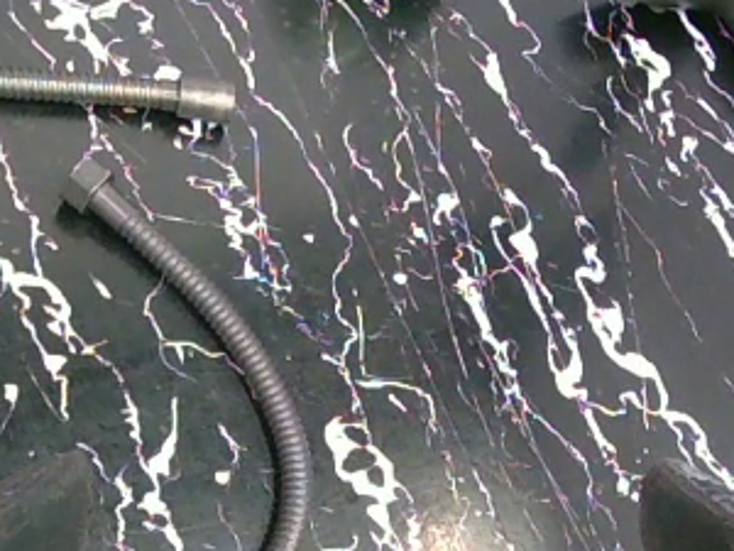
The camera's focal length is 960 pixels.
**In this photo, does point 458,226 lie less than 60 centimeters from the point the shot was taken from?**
Yes.

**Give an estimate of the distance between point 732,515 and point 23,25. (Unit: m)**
A straight line from point 732,515 to point 23,25 would be 0.419 meters long.

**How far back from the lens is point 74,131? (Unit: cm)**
The z-distance from the camera to point 74,131 is 43.7 centimeters.

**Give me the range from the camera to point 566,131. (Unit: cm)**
The z-distance from the camera to point 566,131 is 56.0 centimeters.

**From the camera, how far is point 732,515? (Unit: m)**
The z-distance from the camera to point 732,515 is 0.114 meters.

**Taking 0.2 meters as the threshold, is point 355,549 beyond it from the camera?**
Yes.

